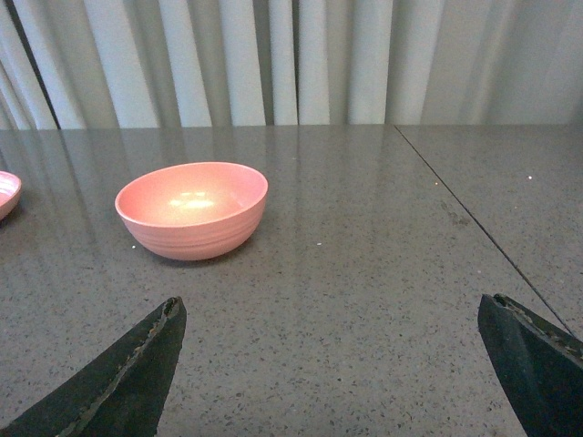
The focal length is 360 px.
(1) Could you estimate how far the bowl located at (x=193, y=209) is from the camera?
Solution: About 39.0 centimetres
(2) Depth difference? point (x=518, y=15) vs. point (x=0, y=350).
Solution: About 40.1 centimetres
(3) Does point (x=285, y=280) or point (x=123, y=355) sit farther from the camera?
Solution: Point (x=285, y=280)
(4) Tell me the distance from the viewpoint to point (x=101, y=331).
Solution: About 25.6 centimetres
